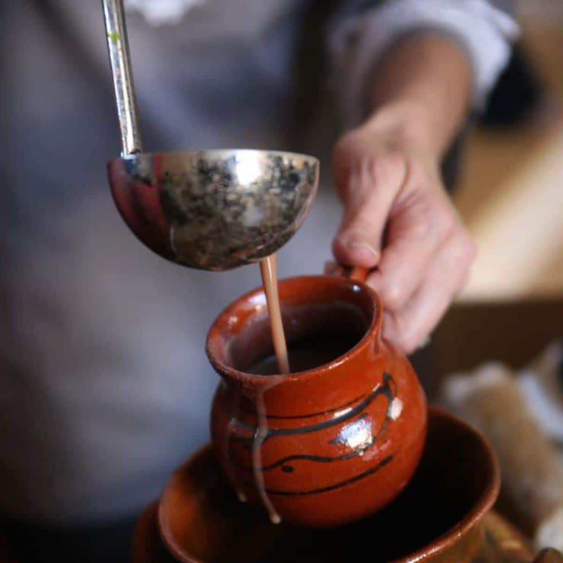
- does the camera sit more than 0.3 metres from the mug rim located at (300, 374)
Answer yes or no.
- Yes
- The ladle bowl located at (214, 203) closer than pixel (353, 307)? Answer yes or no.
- Yes
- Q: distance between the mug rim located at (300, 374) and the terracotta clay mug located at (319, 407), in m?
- Somewhere around 0.021 metres.
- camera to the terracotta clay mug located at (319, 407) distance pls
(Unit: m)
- That's 0.450 metres.
